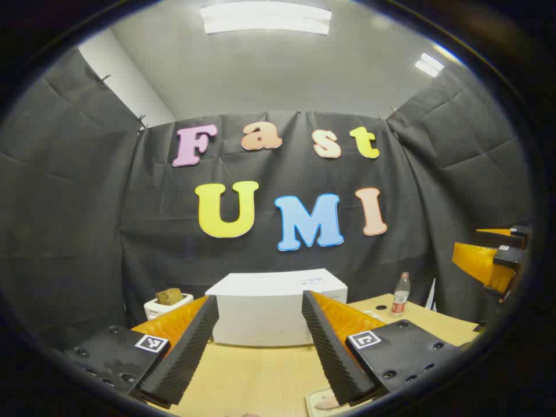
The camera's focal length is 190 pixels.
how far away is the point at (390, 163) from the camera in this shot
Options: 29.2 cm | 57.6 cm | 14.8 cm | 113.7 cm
113.7 cm
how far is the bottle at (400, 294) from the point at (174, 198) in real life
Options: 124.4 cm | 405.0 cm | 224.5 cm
124.4 cm
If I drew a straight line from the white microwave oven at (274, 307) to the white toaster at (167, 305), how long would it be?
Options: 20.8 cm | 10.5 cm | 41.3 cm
41.3 cm
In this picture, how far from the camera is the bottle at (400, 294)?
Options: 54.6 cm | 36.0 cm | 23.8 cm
54.6 cm
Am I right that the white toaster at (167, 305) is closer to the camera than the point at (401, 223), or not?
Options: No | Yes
Yes
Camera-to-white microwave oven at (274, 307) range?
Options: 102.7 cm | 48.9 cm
48.9 cm
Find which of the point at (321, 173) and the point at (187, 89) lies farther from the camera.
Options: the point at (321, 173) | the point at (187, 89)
the point at (187, 89)
